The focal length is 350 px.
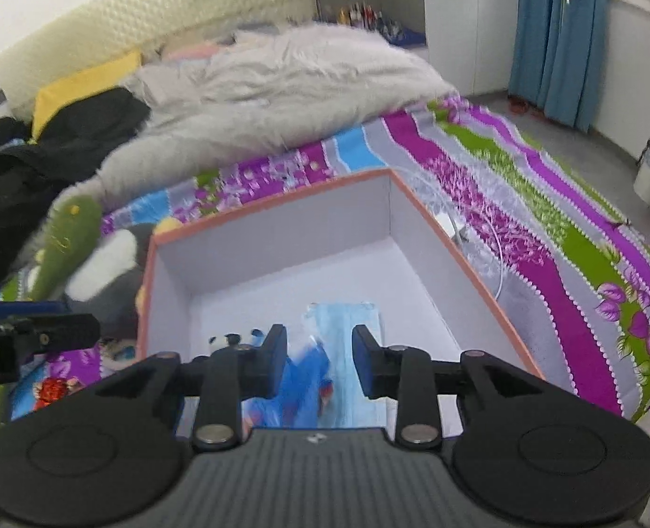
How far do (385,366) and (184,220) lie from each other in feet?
1.823

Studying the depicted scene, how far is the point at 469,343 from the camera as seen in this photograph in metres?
0.329

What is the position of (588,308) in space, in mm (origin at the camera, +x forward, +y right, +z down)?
(353, 338, 62)

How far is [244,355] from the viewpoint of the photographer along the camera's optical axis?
0.097m

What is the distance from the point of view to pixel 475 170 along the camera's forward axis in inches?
22.15

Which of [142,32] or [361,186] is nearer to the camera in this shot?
[361,186]

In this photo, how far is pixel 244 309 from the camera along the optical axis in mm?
444

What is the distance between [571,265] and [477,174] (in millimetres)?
232

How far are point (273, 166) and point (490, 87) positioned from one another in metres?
1.924

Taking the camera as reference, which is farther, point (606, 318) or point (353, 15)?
point (353, 15)

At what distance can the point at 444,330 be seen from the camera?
379 millimetres

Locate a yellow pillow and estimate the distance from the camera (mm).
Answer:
(77, 86), 1233 mm

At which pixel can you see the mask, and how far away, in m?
[341,321], 0.357 m

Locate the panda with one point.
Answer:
(226, 341)

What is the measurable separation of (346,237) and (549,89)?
1.970 meters

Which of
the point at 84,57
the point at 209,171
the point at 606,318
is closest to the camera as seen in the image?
the point at 606,318

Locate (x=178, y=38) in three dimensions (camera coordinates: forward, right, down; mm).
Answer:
(1397, -747, -1143)

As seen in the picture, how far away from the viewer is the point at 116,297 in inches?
14.34

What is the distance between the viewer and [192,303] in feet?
1.501

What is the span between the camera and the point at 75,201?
39.0 centimetres
